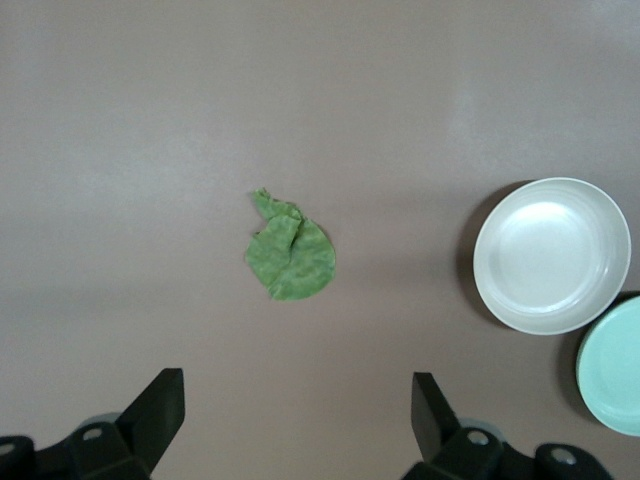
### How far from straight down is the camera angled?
8°

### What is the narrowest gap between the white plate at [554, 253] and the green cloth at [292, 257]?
17.3 cm

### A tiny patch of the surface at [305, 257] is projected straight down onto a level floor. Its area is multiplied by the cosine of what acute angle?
3°

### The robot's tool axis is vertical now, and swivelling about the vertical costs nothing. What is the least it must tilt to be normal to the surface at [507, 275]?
2°

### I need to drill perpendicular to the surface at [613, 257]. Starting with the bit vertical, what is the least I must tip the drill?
24°

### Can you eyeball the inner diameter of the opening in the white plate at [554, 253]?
18.1 cm

